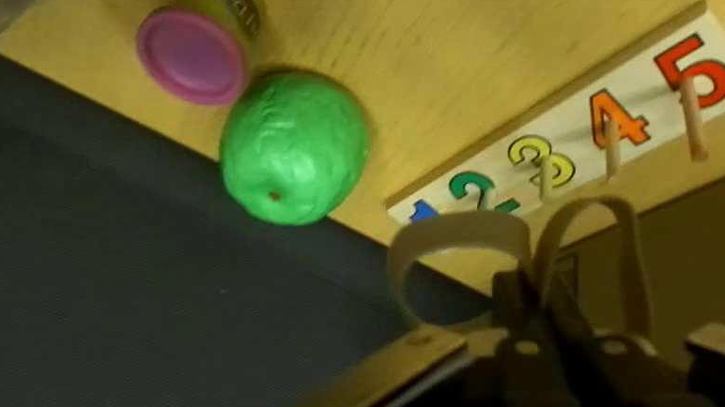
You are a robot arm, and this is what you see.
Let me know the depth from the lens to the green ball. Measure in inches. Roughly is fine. 13 in
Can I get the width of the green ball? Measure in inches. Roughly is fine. 3 in
